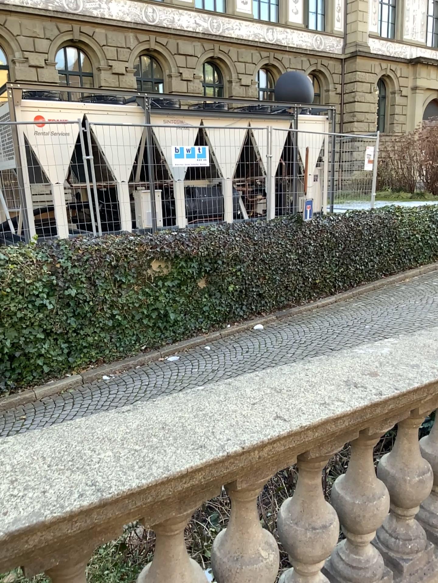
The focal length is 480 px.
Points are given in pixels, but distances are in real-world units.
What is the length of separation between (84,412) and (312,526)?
2.71 feet

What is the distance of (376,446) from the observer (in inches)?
69.8

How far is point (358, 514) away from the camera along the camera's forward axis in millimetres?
1623

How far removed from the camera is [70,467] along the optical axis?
96 centimetres

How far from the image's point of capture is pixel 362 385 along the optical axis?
140 cm

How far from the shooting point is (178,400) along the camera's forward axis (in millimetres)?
1257

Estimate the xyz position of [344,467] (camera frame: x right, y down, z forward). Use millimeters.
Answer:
(425, 612, 1625)

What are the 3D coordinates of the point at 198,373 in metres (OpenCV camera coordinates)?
(-0.06, 0.28, 1.51)

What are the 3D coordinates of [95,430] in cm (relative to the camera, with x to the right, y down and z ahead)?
(-28, 33, 109)

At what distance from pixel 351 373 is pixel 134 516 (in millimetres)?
760

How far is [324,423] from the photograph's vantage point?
124 cm

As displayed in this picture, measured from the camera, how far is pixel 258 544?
1367 mm

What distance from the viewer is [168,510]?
44.8 inches

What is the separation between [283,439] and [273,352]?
58 centimetres

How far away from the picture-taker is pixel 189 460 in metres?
1.02

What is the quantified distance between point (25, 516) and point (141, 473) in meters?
0.22

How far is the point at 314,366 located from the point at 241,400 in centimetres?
37
